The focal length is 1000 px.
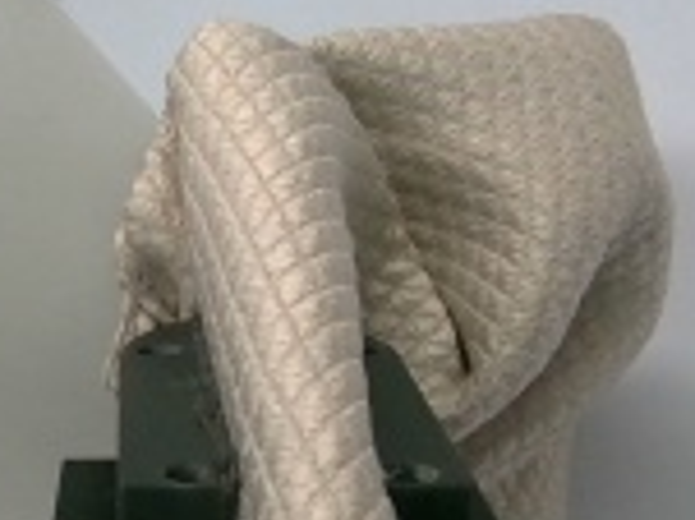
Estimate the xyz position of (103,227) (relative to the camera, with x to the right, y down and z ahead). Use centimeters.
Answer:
(-3.0, -0.4, 12.2)

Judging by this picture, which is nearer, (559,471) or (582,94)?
(582,94)

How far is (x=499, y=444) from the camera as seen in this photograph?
0.135 m

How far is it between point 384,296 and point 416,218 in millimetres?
10

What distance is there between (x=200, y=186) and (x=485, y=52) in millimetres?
41

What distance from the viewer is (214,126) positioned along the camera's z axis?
9.6 centimetres

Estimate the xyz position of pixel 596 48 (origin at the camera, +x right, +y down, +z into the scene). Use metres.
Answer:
(0.028, -0.024, 0.127)

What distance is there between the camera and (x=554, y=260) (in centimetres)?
10.9

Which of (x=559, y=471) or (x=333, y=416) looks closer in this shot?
(x=333, y=416)

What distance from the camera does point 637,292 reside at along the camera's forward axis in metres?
0.140

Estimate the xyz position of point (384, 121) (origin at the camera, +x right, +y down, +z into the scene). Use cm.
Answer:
(0.4, -1.6, 11.9)

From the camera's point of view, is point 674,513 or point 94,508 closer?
point 94,508

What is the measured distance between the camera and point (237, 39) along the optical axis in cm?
10.2

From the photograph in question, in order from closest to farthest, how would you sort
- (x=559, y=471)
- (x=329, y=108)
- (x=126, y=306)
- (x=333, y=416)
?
(x=333, y=416), (x=329, y=108), (x=126, y=306), (x=559, y=471)

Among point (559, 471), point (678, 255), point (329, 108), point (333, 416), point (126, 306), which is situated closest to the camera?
point (333, 416)

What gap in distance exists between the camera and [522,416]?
0.136 metres

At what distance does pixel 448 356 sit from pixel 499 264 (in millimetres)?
12

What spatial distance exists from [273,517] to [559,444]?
0.282 feet

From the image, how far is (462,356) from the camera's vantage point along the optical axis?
120 mm

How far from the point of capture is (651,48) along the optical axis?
222 mm

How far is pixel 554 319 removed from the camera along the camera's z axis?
0.378 feet

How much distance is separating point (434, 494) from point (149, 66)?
314mm
